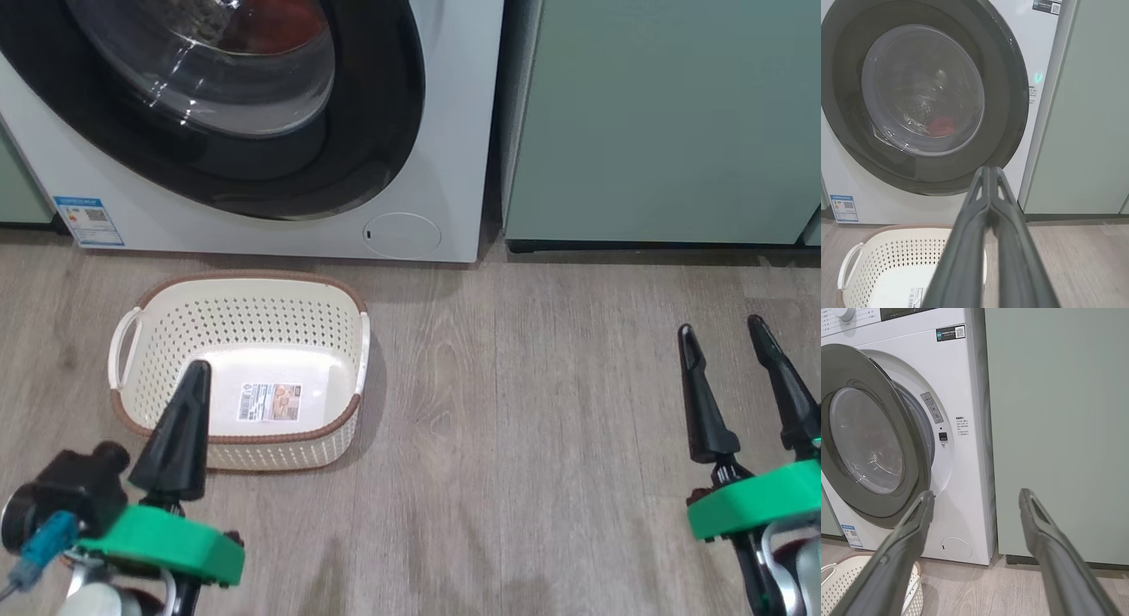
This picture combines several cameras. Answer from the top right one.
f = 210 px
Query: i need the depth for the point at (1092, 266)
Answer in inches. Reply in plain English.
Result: The point at (1092, 266) sits 27.5 in from the camera.
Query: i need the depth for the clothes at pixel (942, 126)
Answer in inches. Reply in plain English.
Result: The clothes at pixel (942, 126) sits 24.6 in from the camera.
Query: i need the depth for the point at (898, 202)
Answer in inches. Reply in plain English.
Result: The point at (898, 202) sits 28.8 in from the camera.
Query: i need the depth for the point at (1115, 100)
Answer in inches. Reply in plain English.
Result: The point at (1115, 100) sits 23.2 in from the camera.
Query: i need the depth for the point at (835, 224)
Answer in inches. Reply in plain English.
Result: The point at (835, 224) sits 32.0 in from the camera.
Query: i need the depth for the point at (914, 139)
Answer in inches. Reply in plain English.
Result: The point at (914, 139) sits 25.5 in from the camera.
